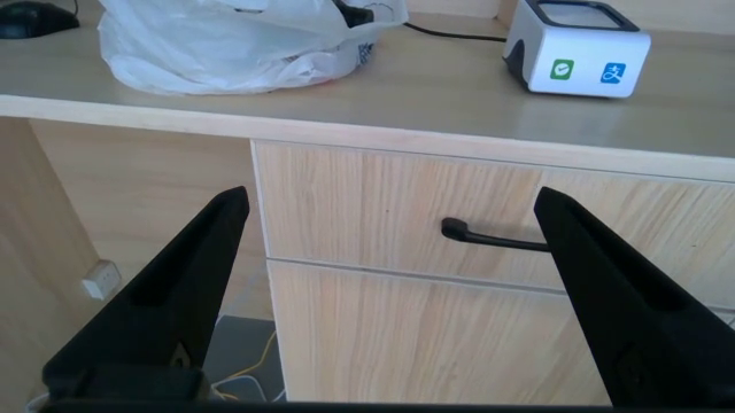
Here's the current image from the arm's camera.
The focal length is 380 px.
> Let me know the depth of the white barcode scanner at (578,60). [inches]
Roughly 12.7 in.
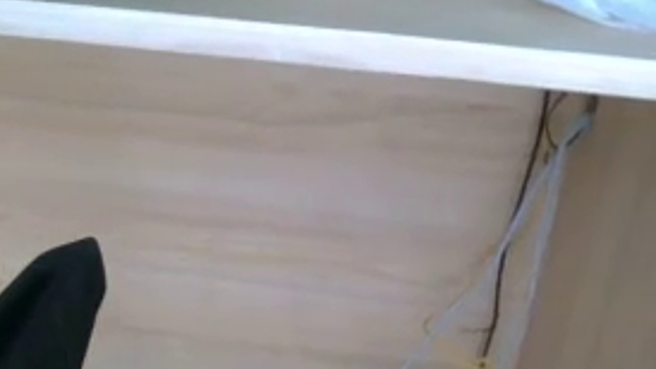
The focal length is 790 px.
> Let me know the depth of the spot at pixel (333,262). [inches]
Roughly 37.8 in.
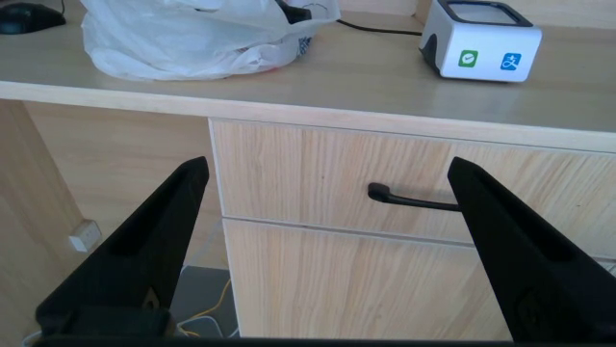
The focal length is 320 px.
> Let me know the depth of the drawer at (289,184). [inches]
Roughly 13.5 in.
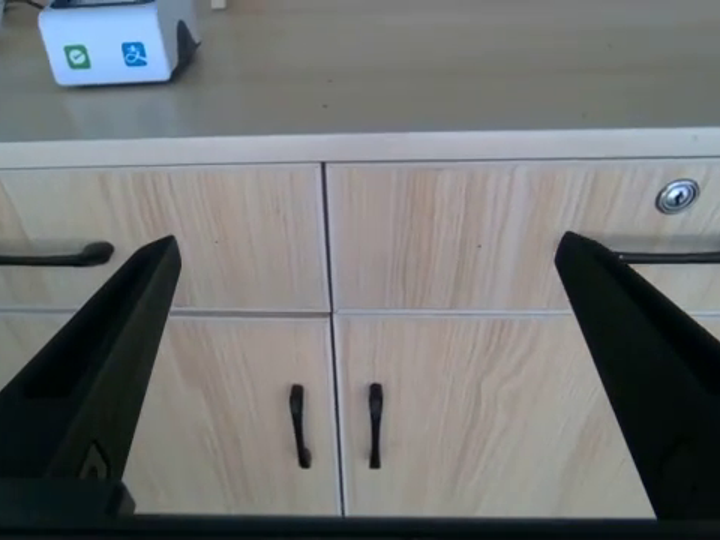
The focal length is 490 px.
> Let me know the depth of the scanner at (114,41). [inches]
Roughly 13.6 in.
